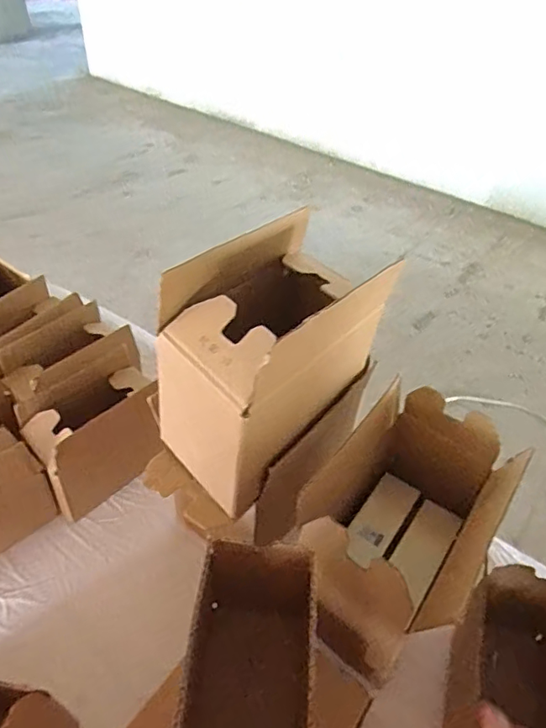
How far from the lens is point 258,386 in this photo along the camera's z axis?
41.2 centimetres

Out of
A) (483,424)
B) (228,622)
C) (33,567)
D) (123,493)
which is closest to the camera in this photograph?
(228,622)

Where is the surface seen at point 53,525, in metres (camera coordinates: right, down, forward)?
(-0.299, 0.220, 0.707)

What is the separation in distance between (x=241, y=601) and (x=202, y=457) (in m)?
0.16

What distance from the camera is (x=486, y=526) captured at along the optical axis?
0.49m

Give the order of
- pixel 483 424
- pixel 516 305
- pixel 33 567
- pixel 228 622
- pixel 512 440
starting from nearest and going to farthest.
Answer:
pixel 228 622, pixel 483 424, pixel 33 567, pixel 512 440, pixel 516 305

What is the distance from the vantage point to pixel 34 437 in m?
0.68

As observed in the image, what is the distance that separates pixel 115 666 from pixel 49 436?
28.9 centimetres

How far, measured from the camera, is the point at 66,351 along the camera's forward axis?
774 millimetres

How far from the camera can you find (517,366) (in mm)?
2096

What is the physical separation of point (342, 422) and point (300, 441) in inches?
3.09

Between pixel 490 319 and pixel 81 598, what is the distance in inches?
85.02

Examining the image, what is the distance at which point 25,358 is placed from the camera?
751mm

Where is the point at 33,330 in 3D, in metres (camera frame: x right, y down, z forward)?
(-0.345, -0.048, 0.747)

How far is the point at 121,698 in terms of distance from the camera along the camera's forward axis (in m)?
0.55

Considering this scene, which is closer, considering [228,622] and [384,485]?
[228,622]

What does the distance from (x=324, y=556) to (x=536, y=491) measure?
138.9 centimetres

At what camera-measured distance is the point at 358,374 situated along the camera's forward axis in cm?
62.1

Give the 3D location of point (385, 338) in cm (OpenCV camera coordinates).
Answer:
(47.9, -10.9, 219.9)

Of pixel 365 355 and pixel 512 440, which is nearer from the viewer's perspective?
pixel 365 355

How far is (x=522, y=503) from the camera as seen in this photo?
1.57 m

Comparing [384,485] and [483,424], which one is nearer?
[483,424]

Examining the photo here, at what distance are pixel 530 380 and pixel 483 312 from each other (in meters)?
0.47
